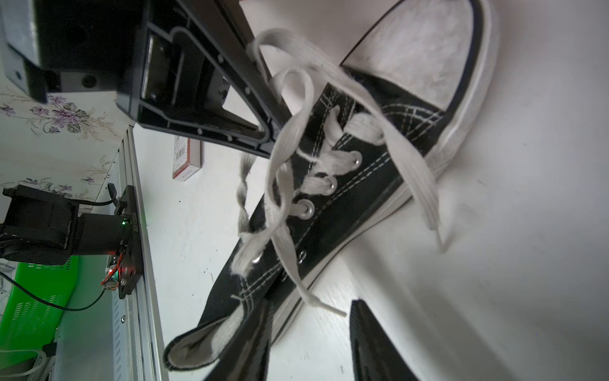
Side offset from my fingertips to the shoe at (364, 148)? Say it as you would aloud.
right twenty-seven millimetres
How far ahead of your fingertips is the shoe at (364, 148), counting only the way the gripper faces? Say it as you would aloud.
thirty-six millimetres
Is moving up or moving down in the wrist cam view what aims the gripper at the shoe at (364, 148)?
up
